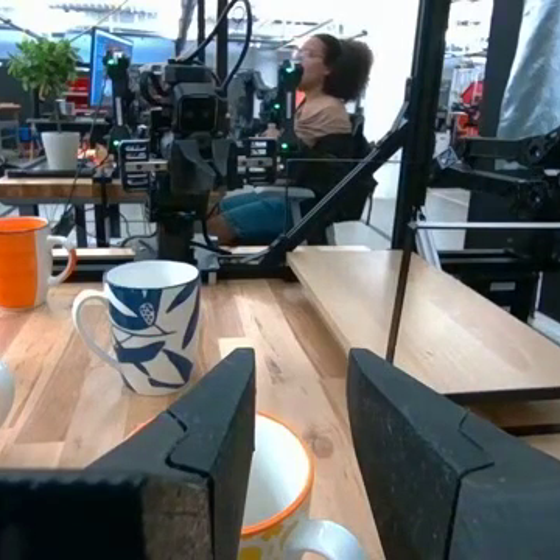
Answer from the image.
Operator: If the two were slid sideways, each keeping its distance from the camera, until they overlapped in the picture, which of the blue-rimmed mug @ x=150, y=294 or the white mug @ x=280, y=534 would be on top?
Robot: the white mug
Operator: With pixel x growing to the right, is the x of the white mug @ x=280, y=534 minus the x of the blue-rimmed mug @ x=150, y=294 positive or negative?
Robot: positive
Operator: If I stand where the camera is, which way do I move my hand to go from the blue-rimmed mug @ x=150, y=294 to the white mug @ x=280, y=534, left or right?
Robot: right
